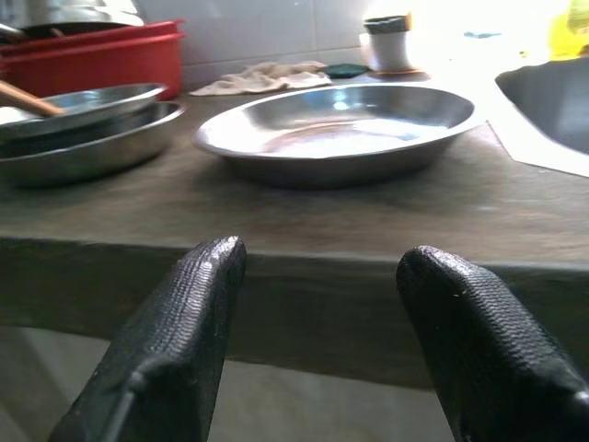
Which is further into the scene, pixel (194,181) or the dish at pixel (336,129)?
dish at pixel (336,129)
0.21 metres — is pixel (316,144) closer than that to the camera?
Nope
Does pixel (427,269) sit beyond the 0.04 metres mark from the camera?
Yep
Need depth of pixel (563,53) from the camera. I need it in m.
0.515
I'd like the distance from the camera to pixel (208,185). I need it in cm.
23.6
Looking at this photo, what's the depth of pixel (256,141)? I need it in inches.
11.1
